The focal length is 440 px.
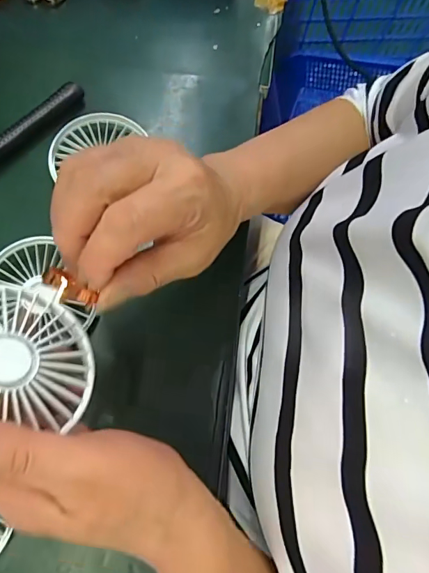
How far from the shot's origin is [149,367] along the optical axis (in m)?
0.374

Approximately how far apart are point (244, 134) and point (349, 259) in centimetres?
20.8

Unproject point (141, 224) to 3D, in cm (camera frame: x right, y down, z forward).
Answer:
(-3.2, -2.8, 18.3)

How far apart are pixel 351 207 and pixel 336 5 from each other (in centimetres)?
96.6

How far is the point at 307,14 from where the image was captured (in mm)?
995

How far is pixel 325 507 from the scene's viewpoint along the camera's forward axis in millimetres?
209

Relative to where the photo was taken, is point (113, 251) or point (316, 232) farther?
point (316, 232)

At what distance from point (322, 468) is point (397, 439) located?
3.7cm

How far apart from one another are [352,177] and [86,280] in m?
0.174

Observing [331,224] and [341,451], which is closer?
[341,451]

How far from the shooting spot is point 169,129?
382 mm

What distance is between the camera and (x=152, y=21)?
416 mm

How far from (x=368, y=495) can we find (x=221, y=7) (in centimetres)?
44.5

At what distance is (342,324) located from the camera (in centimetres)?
23.0

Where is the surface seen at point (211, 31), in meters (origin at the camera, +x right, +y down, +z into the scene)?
(-0.004, -0.260, 0.421)

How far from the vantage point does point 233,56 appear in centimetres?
41.4

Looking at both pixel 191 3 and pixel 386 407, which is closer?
pixel 386 407

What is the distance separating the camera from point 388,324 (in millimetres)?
206

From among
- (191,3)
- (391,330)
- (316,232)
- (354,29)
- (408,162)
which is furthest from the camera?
(354,29)

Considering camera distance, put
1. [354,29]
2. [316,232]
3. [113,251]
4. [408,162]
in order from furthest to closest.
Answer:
[354,29] → [316,232] → [408,162] → [113,251]

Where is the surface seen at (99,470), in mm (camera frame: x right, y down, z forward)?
(-49, 74, 183)

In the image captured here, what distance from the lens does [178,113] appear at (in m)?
0.388

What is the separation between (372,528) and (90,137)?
0.337 metres
